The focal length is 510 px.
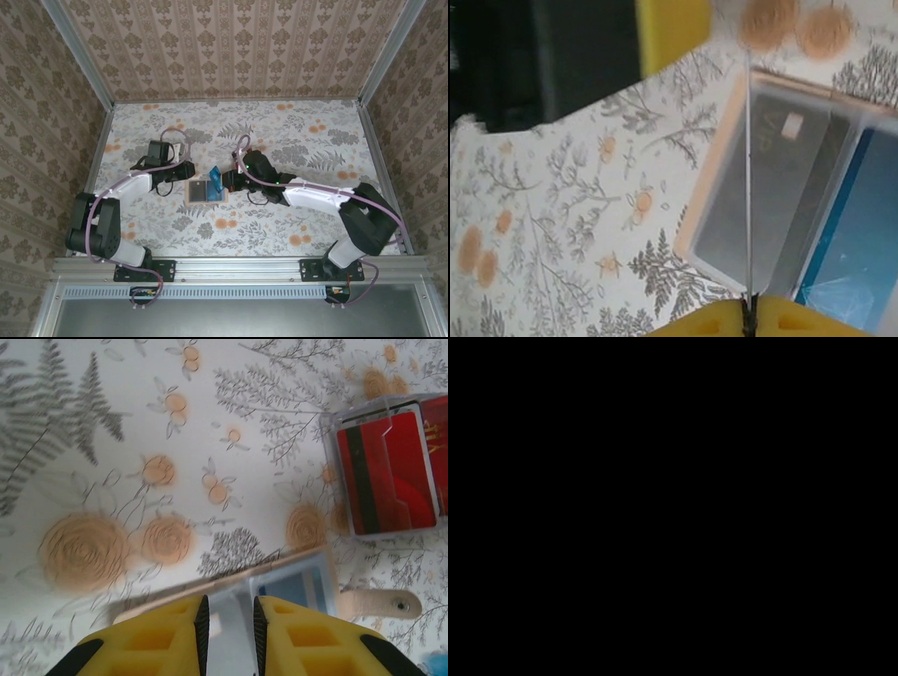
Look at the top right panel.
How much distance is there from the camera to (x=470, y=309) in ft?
1.43

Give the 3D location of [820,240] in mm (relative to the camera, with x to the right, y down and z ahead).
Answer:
(62, 30, 209)

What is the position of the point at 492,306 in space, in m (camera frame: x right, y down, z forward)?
(-0.136, 0.103, 0.413)

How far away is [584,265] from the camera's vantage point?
340 millimetres

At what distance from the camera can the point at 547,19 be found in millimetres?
160

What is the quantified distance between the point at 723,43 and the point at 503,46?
152 millimetres

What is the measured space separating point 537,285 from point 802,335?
324 mm

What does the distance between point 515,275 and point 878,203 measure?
29.1 cm

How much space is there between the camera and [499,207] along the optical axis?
441mm

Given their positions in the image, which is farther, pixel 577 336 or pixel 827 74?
pixel 577 336

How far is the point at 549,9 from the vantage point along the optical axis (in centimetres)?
16.0

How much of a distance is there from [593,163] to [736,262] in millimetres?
153

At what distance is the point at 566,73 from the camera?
0.547ft

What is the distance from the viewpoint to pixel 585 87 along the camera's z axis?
170 mm

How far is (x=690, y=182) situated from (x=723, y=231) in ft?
0.15

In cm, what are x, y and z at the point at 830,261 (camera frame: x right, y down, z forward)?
(6.4, 3.8, 20.5)

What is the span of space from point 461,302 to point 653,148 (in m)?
0.24

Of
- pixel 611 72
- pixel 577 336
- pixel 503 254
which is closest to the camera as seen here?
pixel 611 72

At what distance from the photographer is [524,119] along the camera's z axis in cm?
17.6

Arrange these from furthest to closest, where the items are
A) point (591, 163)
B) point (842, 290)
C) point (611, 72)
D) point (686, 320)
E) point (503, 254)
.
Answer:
point (503, 254)
point (591, 163)
point (842, 290)
point (611, 72)
point (686, 320)

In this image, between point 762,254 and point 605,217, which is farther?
point 605,217

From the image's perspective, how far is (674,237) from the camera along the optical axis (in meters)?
0.28

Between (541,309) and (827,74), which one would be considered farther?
(541,309)
